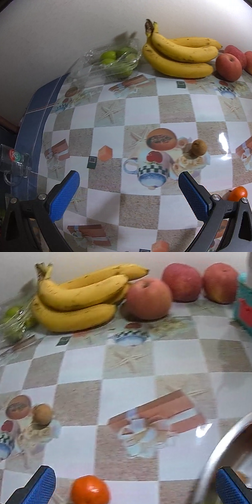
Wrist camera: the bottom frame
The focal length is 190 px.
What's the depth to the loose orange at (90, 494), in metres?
The camera is 0.139 m from the loose orange at (90, 494).

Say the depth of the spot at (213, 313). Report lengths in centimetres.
It's 29.5 cm away.

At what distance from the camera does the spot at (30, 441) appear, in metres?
Looks like 0.215 m.

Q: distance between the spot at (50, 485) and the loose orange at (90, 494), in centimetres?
Estimated: 5.9 cm.

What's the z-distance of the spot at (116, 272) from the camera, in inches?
Estimated at 12.1 in.

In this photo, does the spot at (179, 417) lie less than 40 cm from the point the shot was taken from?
Yes.

